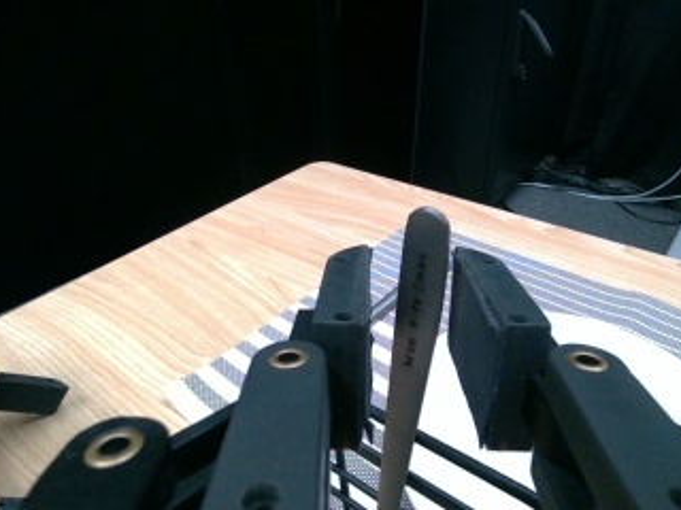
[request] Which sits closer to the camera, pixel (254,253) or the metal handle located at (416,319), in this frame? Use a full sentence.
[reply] Depth-wise, of pixel (254,253) and the metal handle located at (416,319), the nearer is the metal handle located at (416,319).
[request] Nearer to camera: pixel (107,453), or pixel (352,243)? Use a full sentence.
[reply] Between pixel (107,453) and pixel (352,243), the one that comes first in depth is pixel (107,453).
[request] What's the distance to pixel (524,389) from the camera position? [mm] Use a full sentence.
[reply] The scene depth at pixel (524,389) is 73 mm.
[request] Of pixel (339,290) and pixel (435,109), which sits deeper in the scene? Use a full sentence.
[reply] Comparing pixel (435,109) and pixel (339,290), the more distant object is pixel (435,109).
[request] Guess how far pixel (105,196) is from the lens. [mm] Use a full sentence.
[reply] Pixel (105,196) has a depth from the camera of 1206 mm.
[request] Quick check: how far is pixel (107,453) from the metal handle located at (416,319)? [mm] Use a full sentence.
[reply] From pixel (107,453) to the metal handle located at (416,319) it is 50 mm.
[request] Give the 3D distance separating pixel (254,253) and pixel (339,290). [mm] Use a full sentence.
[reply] Between pixel (254,253) and pixel (339,290), the distance is 391 mm.
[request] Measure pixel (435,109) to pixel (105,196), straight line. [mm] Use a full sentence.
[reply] A straight line from pixel (435,109) to pixel (105,196) would be 957 mm long.
